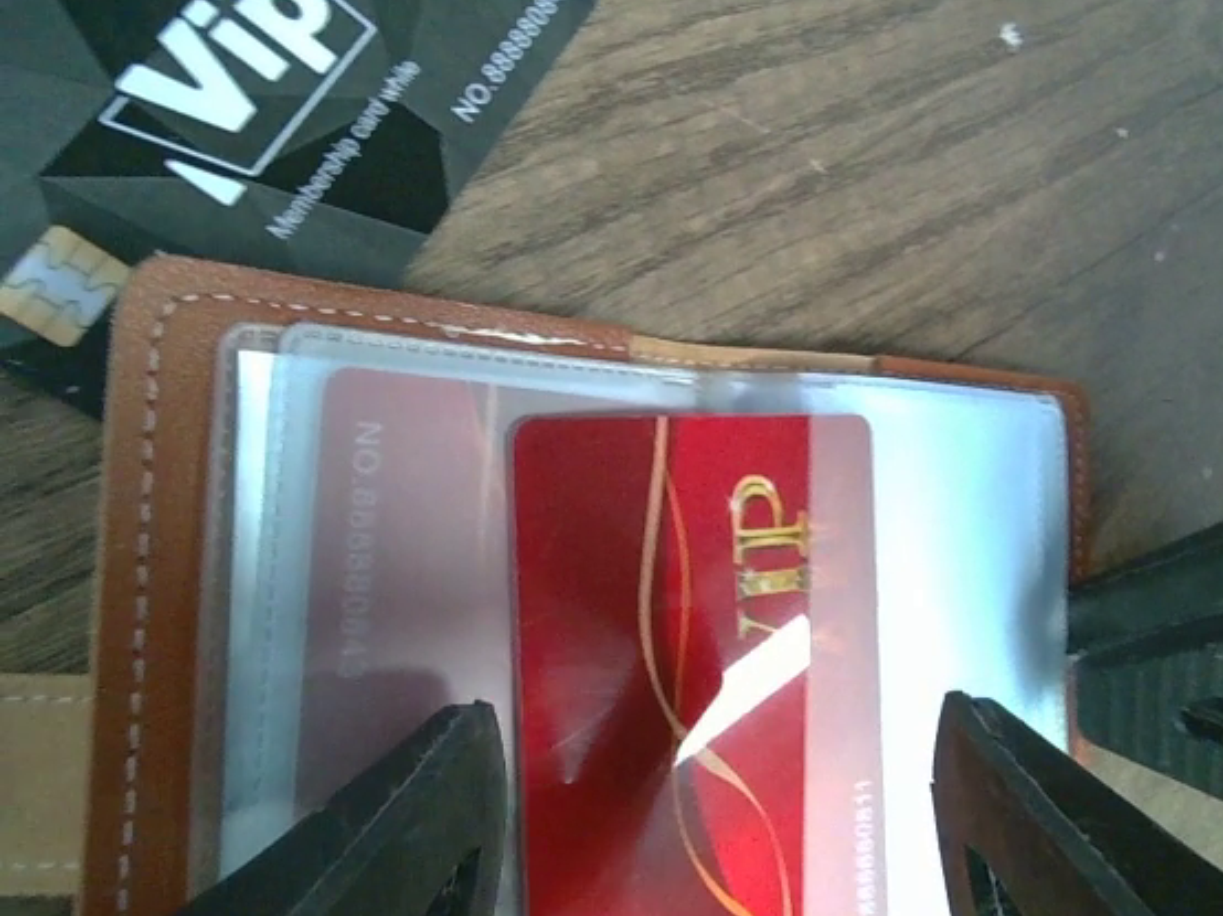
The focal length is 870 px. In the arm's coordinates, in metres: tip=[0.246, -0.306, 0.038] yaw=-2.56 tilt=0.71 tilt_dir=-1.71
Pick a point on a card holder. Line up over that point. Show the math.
Card holder: pixel (208, 329)
Where the gripper would land: (654, 719)
Gap right in the picture ≈ -0.051 m
Gap up in the picture ≈ 0.046 m
Picture right, in the arm's axes = (cos(yaw), sin(yaw)) = (cos(-2.56), sin(-2.56)) = (-0.836, -0.549)
Picture up, in the arm's axes = (-sin(yaw), cos(yaw)) = (0.549, -0.836)
Move = gap right · picture right + gap up · picture up = -0.051 · (-0.836, -0.549) + 0.046 · (0.549, -0.836) = (0.068, -0.010) m
Goal = tip + move = (0.246, -0.306) + (0.068, -0.010) = (0.314, -0.316) m
Distance to move = √(0.068² + (-0.010)²) = 0.069 m
Lined up before the move (within 0.02 m)? 0.069 ≥ 0.02, so no
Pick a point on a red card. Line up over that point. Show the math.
Red card: pixel (694, 550)
Where the gripper would land: (654, 719)
Gap right in the picture ≈ 0.004 m
Gap up in the picture ≈ 0.021 m
Picture right, in the arm's axes = (cos(yaw), sin(yaw)) = (cos(-2.56), sin(-2.56)) = (-0.836, -0.549)
Picture up, in the arm's axes = (-sin(yaw), cos(yaw)) = (0.549, -0.836)
Move = gap right · picture right + gap up · picture up = 0.004 · (-0.836, -0.549) + 0.021 · (0.549, -0.836) = (0.008, -0.020) m
Goal = tip + move = (0.246, -0.306) + (0.008, -0.020) = (0.254, -0.326) m
Distance to move = √(0.008² + (-0.020)²) = 0.022 m
Lined up before the move (within 0.02 m)? 0.022 ≥ 0.02, so no
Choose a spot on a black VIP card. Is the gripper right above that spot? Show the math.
Black VIP card: pixel (257, 82)
Where the gripper would land: (654, 719)
Gap right in the picture ≈ -0.048 m
Gap up in the picture ≈ 0.078 m
Picture right, in the arm's axes = (cos(yaw), sin(yaw)) = (cos(-2.56), sin(-2.56)) = (-0.836, -0.549)
Picture up, in the arm's axes = (-sin(yaw), cos(yaw)) = (0.549, -0.836)
Move = gap right · picture right + gap up · picture up = -0.048 · (-0.836, -0.549) + 0.078 · (0.549, -0.836) = (0.083, -0.039) m
Goal = tip + move = (0.246, -0.306) + (0.083, -0.039) = (0.329, -0.345) m
Distance to move = √(0.083² + (-0.039)²) = 0.092 m
Lined up (within 0.02 m)? 0.092 ≥ 0.02, so no
